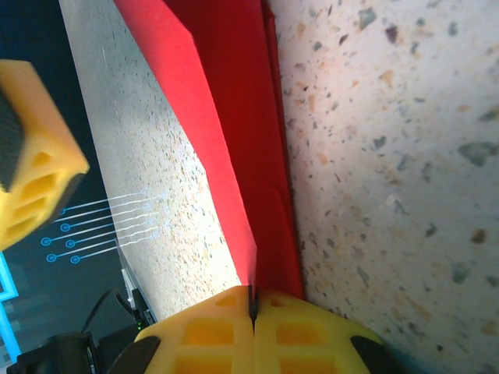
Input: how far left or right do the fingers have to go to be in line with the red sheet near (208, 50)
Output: left 12 mm
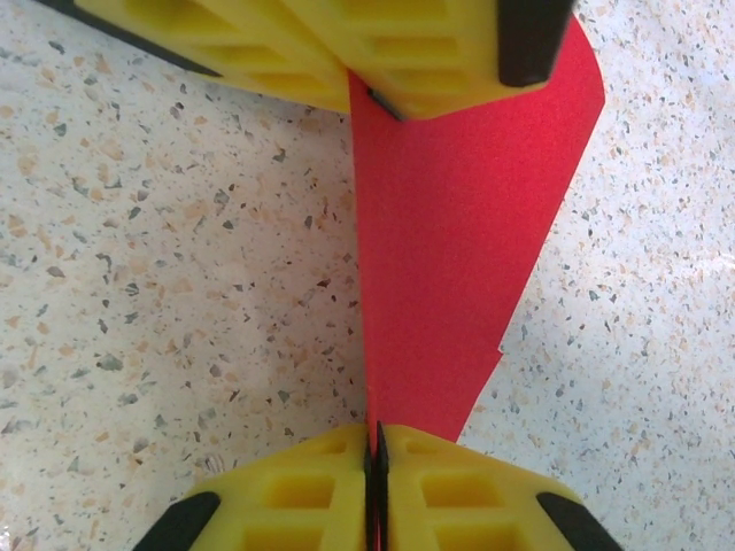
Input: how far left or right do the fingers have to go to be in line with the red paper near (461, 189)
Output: right 24 mm
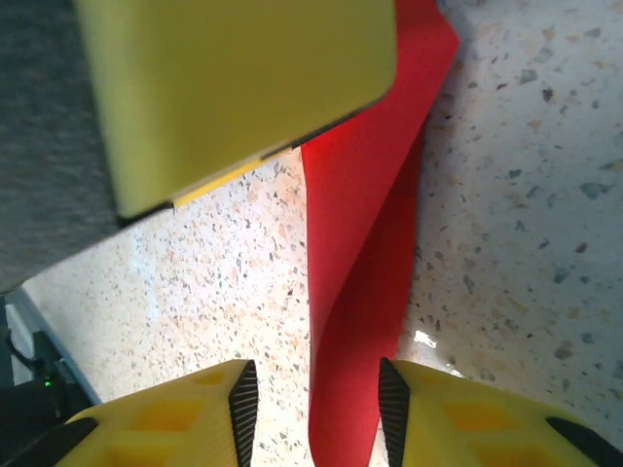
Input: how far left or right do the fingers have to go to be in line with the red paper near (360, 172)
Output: right 11 mm
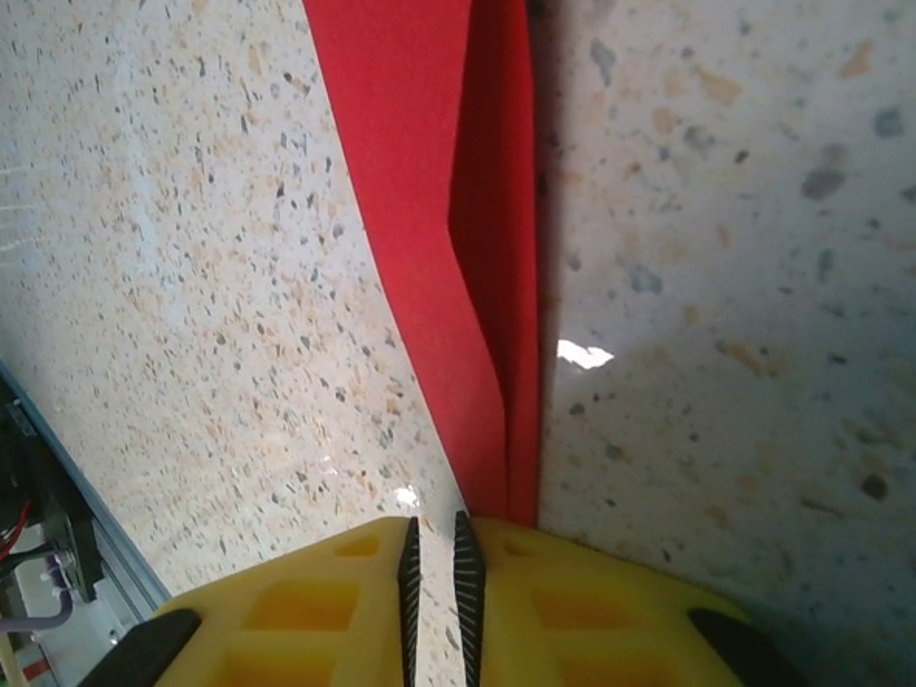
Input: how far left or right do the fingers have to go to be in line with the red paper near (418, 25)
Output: left 3 mm
